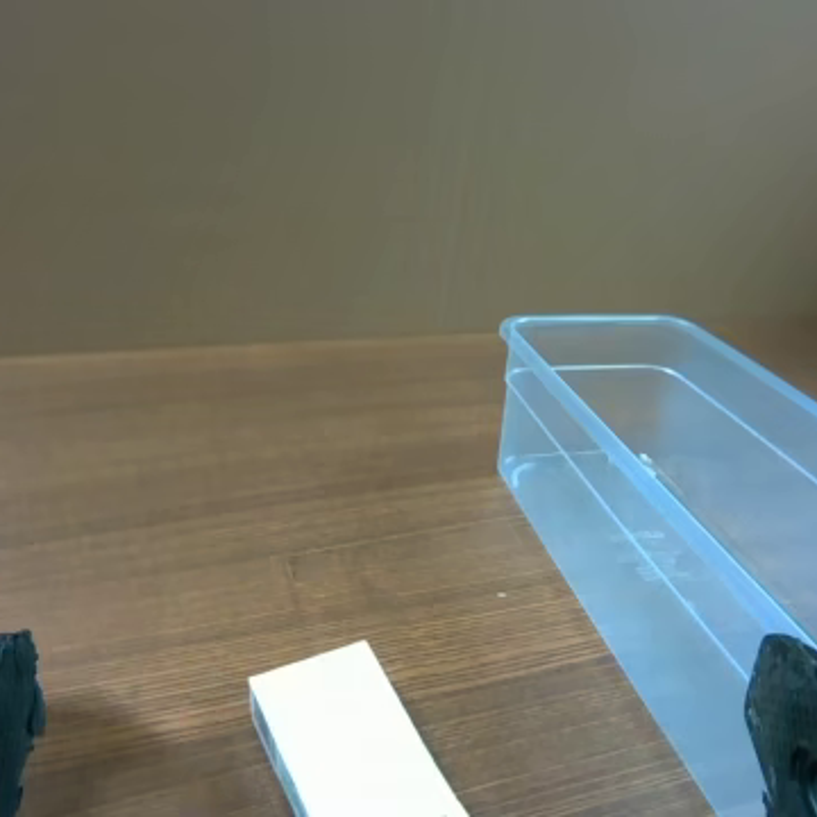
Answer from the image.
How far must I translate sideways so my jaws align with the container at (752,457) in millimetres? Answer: That's 199 millimetres to the right.
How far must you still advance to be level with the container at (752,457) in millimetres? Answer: Approx. 290 millimetres.
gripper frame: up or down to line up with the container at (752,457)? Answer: The gripper should go down.
